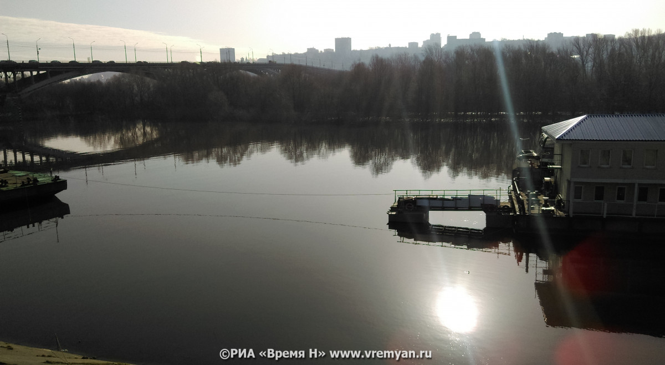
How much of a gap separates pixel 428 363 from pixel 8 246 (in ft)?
71.2

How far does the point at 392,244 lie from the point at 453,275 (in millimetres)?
4443

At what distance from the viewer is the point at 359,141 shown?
64.1m

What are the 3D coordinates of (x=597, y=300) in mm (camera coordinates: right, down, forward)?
(9388, 4178, 17719)

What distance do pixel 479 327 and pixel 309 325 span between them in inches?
211

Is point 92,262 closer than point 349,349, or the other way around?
point 349,349

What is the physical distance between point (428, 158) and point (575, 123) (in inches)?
976

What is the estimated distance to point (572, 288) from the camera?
18.8m

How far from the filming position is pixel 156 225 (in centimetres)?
2742

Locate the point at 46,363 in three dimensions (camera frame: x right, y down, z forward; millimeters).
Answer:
(-6301, 3979, 11016)

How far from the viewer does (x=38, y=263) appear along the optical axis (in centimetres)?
2206

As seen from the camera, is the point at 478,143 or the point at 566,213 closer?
the point at 566,213

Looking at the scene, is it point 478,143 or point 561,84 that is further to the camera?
point 561,84

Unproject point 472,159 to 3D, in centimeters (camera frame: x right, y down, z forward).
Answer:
(1348, -222, 4812)

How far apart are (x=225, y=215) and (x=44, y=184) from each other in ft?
42.9

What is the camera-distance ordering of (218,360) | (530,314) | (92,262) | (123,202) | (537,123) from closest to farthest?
(218,360)
(530,314)
(92,262)
(123,202)
(537,123)

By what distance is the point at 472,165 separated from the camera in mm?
44906

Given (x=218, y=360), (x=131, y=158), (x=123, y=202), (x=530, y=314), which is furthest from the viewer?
(x=131, y=158)

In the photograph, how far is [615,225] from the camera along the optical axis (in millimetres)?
22625

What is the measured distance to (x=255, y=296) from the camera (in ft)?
59.0

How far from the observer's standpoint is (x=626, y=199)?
2277 centimetres

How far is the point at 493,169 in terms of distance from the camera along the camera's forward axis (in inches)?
1665

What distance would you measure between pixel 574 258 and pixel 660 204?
16.0 feet
